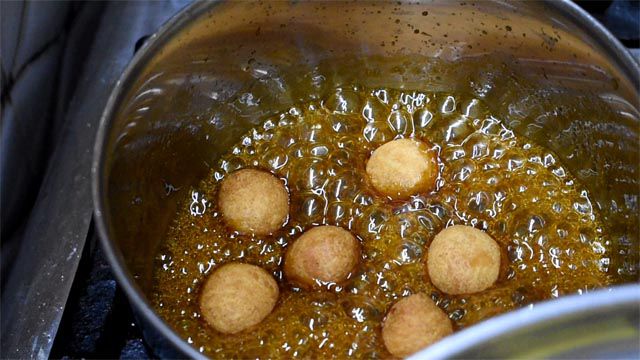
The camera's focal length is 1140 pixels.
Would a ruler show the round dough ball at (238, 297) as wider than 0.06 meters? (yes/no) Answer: No.
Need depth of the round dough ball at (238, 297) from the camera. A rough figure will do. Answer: Depth: 0.53 meters.
